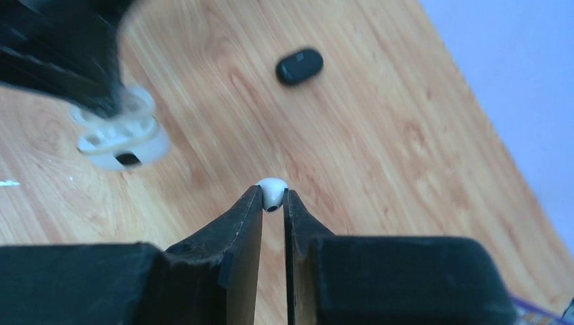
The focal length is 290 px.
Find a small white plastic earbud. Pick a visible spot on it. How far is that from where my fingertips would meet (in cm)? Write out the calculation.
Where the fingertips would meet: pixel (272, 196), depth ~ 14.9 cm
Small white plastic earbud: pixel (273, 185), depth ~ 14.9 cm
Ahead = object depth - fingertip depth = 14.9 - 14.9 = 0.0 cm
Right of the fingertips ~ 0.1 cm
Down from the fingertips ~ -0.5 cm
Straight-line distance = sqrt(ahead**2 + right**2 + down**2) = sqrt(0.0**2 + 0.1**2 + (-0.5)**2) = 0.5 cm
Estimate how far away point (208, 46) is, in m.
0.341
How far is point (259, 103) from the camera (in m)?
0.349
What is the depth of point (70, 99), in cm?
16.7
